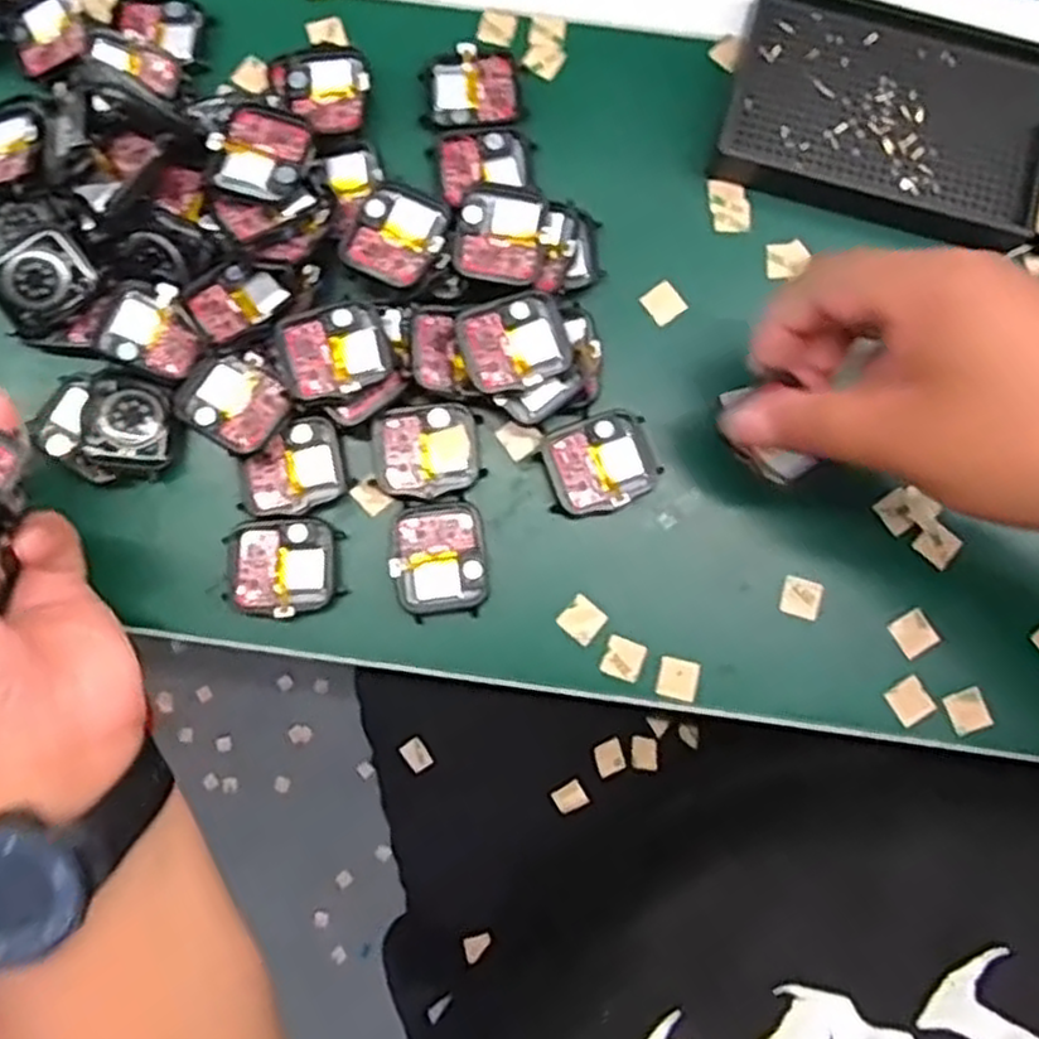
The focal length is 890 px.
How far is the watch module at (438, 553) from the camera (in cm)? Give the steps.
Edge pixels: (440, 502), (439, 615)
Physical span ≈ 4.6 cm
Apparent span = sqrt((440 - 439)^2 + (615 - 502)^2) = 113 px
Distance = focal length * physical span / apparent span = 890 * 4.6 / 113 = 36.2 cm
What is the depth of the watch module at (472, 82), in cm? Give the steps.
Edge pixels: (423, 85), (520, 85)
Physical span ≈ 4.4 cm
Apparent span = 520 - 423 = 97 px
Distance = focal length * physical span / apparent span = 890 * 4.4 / 97 = 40.4 cm
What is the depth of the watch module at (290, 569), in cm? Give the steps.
Edge pixels: (227, 569), (339, 569)
Physical span ≈ 4.6 cm
Apparent span = 339 - 227 = 112 px
Distance = focal length * physical span / apparent span = 890 * 4.6 / 112 = 36.6 cm
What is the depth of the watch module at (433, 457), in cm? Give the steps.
Edge pixels: (372, 449), (479, 449)
Physical span ≈ 4.5 cm
Apparent span = 479 - 372 = 107 px
Distance = focal length * physical span / apparent span = 890 * 4.5 / 107 = 37.4 cm
